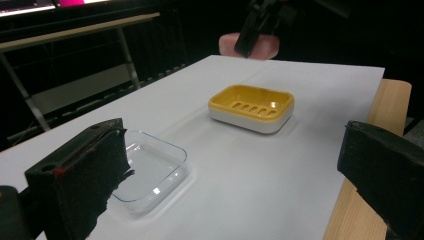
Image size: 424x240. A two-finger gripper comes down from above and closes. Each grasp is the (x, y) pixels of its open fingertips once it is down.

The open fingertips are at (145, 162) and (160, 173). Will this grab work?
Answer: No

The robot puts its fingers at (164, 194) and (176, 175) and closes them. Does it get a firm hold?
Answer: No

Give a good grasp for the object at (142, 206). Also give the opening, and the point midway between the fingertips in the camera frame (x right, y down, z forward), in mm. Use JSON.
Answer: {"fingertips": [[148, 187], [175, 198]], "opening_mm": 42, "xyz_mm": [-60, 86, 256]}

